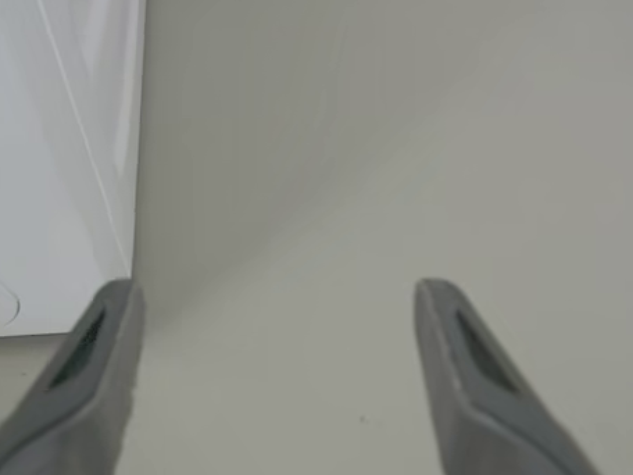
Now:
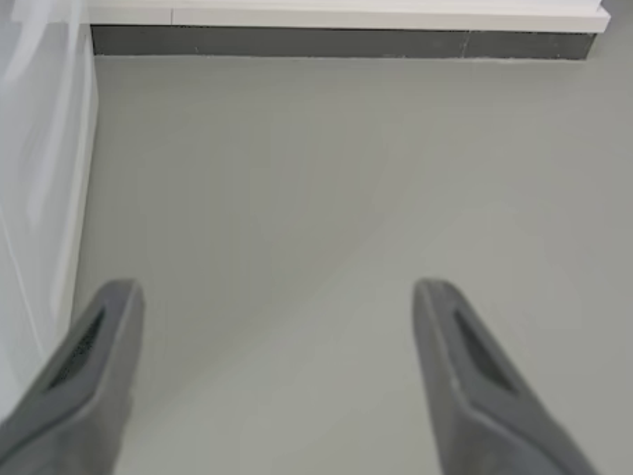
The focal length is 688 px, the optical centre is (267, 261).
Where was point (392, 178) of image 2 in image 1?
[479, 19]
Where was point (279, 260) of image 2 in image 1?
[356, 114]
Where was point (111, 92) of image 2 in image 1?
out of view
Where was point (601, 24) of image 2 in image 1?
out of view
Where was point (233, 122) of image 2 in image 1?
out of view
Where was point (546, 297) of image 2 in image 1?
out of view
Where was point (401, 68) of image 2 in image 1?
out of view
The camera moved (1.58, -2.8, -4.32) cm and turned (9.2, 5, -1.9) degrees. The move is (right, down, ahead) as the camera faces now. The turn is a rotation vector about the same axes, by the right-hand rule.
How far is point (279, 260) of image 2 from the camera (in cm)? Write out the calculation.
Match in image 1: (356, 114)
Lens distortion: small
Without the rotation = (356, 114) rotated by (-9.2, -5, 1.9) degrees = (297, 229)
Parallax in y = 229 − 260 = -31 px
Pixels from centre = 229 − 261 = -32 px
Depth = (focal length × move down − pixels from centre × move ahead) / parallax = (688 × (-2.8) − (-32) × (-4.32)) / (-31) = (-1926.4 − 138.24) / (-31) = -2064.64 / (-31) = 66.6 cm
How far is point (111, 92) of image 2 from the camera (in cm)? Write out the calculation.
Match in image 1: out of view, so can't triangulate
Depth by eye ≈ 83.0 cm
